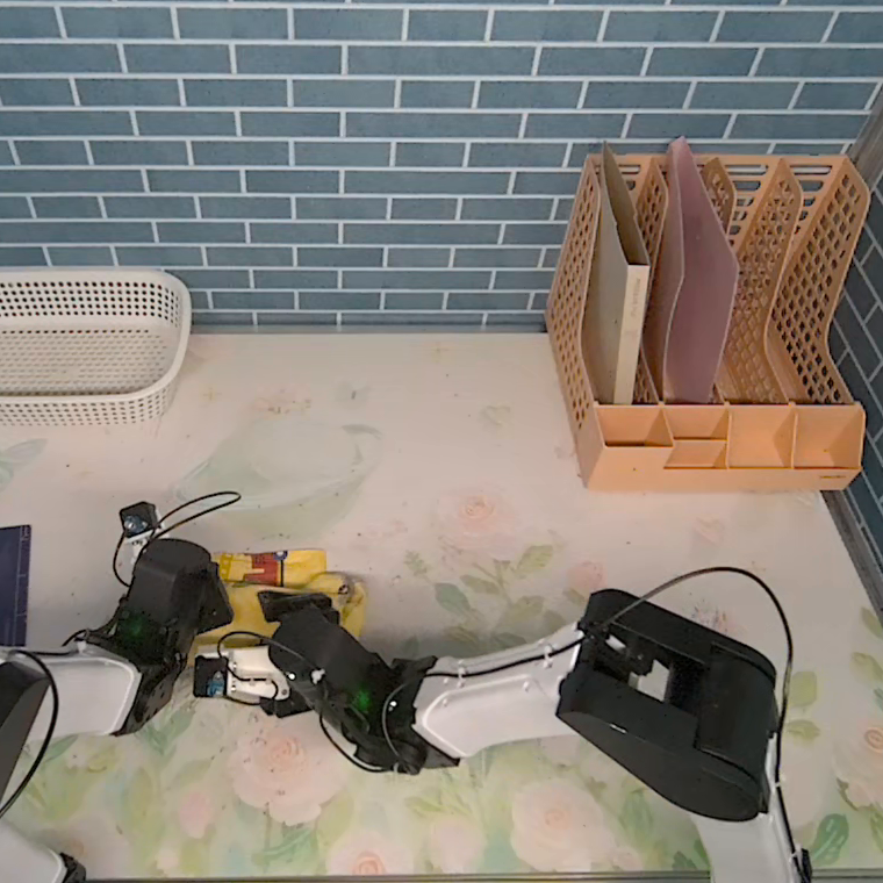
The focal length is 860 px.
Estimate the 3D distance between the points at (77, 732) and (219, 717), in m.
0.29
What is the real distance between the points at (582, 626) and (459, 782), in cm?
36.7
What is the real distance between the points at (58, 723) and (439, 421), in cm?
68.6
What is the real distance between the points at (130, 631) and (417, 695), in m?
0.25
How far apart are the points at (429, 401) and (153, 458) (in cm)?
36.9
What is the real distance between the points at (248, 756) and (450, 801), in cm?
20.3
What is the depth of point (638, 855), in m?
0.80
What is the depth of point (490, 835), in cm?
81.5
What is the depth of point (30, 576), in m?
0.98
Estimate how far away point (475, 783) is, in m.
0.84
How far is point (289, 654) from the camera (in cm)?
67.9
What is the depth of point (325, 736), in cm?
73.2
